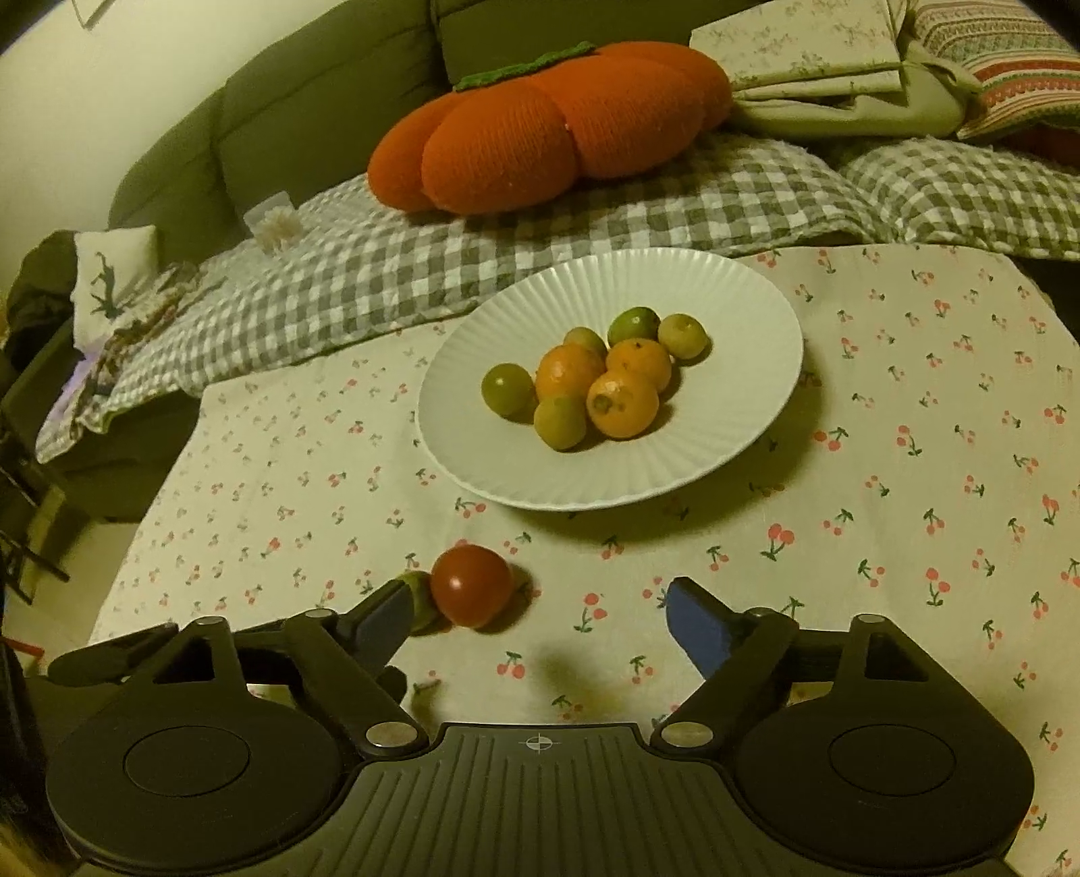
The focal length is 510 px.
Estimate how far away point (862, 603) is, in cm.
16.7
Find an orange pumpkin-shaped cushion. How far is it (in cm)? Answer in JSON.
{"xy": [616, 110], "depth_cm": 29.9}
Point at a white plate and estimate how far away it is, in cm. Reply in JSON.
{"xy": [725, 400], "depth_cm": 22.8}
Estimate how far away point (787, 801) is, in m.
0.042
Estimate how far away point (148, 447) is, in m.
0.643
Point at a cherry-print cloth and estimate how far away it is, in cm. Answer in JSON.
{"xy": [912, 485], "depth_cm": 18.8}
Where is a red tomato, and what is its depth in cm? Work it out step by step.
Pixel: (470, 577)
Endpoints: (441, 555), (499, 612)
Size in the image = sqrt((499 - 441)^2 + (612 - 555)^2) = 81 px
Actual size: about 3.6 cm
Distance = focal length * actual size / size in the image = 510 * 3.6 / 81 = 22.7 cm
